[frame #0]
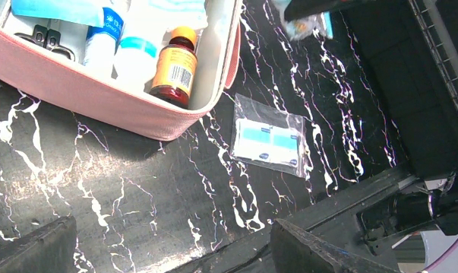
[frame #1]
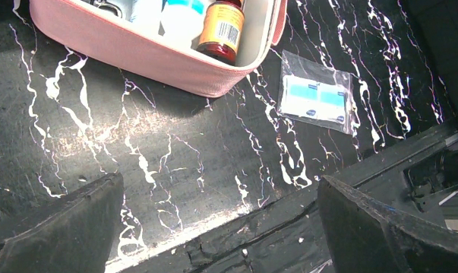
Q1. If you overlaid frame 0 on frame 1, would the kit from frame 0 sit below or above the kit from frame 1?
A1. below

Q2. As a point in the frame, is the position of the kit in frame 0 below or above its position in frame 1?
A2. below

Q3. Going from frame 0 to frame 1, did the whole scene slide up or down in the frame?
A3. up

